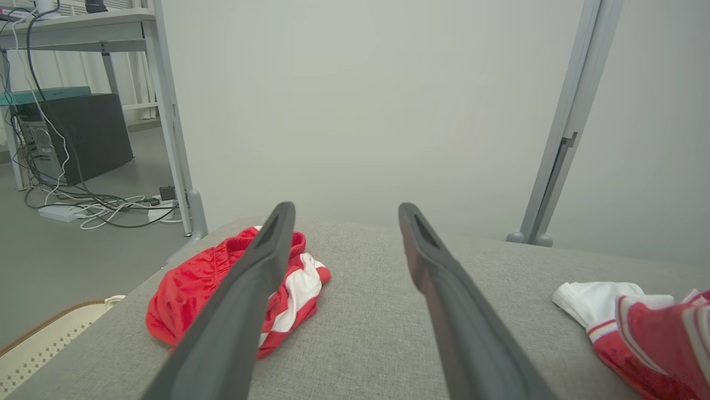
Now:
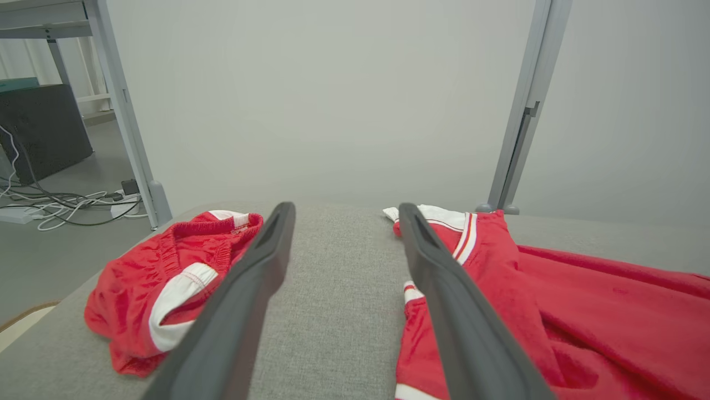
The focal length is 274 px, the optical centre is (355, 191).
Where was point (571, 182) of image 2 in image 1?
[608, 215]
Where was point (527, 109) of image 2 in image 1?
[564, 139]
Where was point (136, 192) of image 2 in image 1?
[173, 198]
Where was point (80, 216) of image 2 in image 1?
[120, 218]
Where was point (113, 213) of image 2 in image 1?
[150, 217]
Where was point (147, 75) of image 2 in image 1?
[197, 93]
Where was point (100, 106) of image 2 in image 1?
[141, 114]
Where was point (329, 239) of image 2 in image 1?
[367, 261]
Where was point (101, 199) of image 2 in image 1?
[139, 203]
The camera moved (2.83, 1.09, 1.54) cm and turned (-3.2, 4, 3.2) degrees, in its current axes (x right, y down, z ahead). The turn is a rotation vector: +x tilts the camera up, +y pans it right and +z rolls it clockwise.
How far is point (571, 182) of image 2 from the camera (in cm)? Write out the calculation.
Same point in image 1: (608, 215)
Lens distortion: too large to triangulate
Depth by eye ≈ 66.8 cm
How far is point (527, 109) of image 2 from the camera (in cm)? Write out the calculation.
Same point in image 1: (564, 139)
Lens distortion: small
With the camera's turn undone = (564, 139) rotated by (3.2, -4, -3.2) degrees = (534, 115)
Parallax in x = 534 - 527 = 7 px, too small to triangulate
Depth by eye ≈ 61.7 cm
